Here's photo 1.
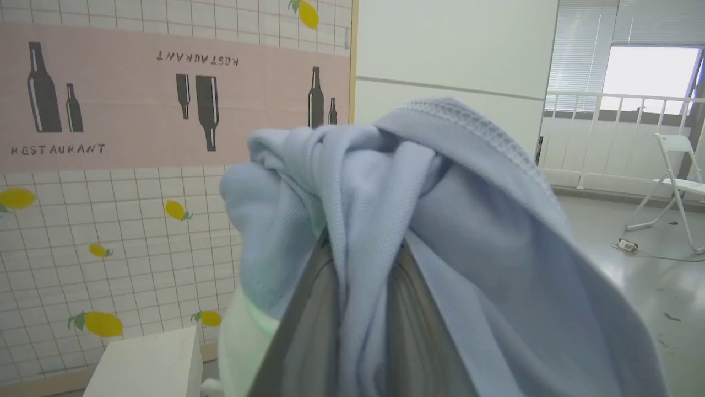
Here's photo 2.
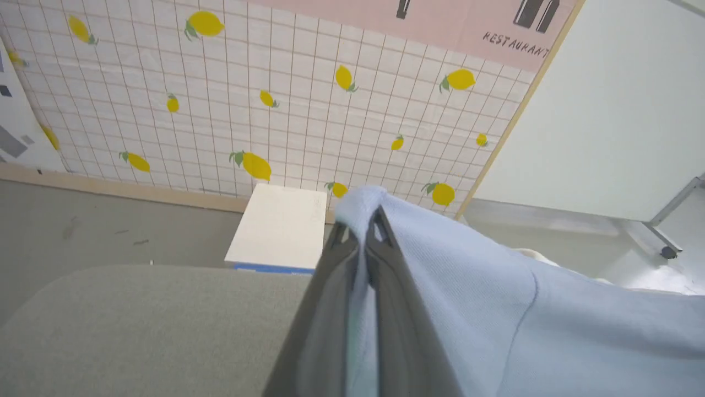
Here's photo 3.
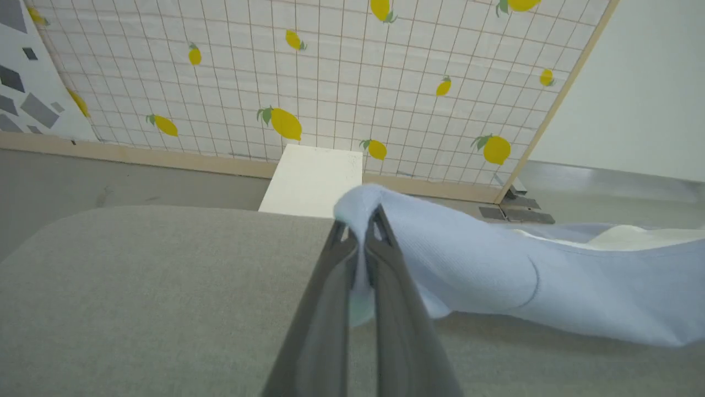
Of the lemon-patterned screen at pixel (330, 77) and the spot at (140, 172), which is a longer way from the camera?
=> spot at (140, 172)
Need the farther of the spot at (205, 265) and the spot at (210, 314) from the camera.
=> spot at (205, 265)
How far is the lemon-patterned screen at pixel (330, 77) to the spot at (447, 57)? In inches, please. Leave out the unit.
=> 10.8
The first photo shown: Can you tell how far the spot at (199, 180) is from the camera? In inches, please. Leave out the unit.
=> 27.7
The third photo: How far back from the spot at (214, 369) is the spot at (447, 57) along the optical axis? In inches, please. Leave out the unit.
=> 17.3
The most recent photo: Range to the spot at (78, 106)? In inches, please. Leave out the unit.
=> 27.6
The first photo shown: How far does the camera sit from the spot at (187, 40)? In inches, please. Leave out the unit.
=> 24.3
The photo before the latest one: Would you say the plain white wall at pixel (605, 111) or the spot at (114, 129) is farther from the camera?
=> plain white wall at pixel (605, 111)
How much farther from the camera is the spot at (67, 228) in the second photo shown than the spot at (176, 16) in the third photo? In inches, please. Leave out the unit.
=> 6.5
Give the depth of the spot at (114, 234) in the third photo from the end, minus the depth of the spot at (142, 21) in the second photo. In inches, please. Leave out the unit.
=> 4.2
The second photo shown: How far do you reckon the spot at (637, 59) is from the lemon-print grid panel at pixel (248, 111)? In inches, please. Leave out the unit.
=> 47.7
